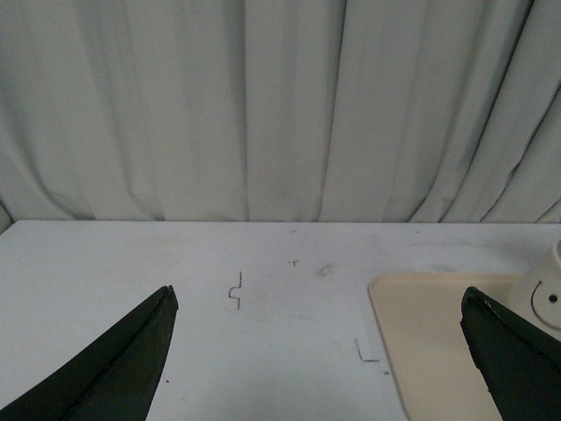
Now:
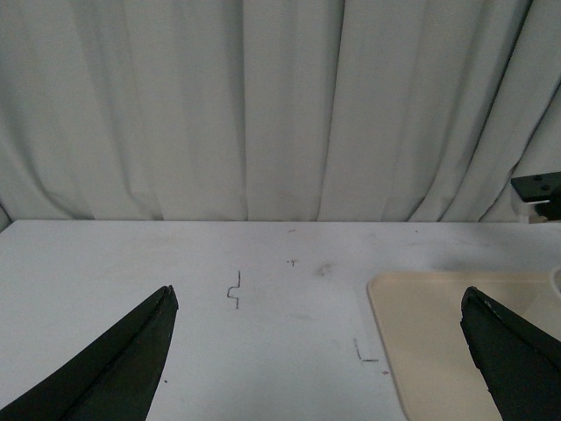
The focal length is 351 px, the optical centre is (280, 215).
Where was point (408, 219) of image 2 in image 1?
[409, 220]
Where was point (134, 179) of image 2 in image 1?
[136, 179]
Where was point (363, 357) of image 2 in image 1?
[364, 357]
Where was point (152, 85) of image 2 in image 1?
[154, 86]
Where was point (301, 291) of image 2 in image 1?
[302, 292]
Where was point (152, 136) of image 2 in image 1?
[154, 136]
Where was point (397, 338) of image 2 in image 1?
[398, 339]
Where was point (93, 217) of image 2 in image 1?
[94, 218]
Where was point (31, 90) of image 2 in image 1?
[33, 91]
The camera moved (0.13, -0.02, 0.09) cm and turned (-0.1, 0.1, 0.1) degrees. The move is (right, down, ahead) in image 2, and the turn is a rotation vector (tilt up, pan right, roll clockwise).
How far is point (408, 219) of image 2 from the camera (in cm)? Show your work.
Same point in image 1: (409, 220)
Lens distortion: small
With the camera's turn undone = (409, 220) rotated by (0.1, -0.1, -0.1) degrees = (408, 219)
Shift in x = 408 − 408 = 0 px, too small to triangulate
Depth by eye ≈ 60.9 cm
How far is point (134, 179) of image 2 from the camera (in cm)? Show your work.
Same point in image 1: (136, 179)
Lens distortion: small
With the camera's turn undone = (136, 179) rotated by (0.1, -0.1, -0.1) degrees = (135, 179)
Shift in x = 135 − 134 = 1 px, too small to triangulate
Depth by eye ≈ 54.4 cm
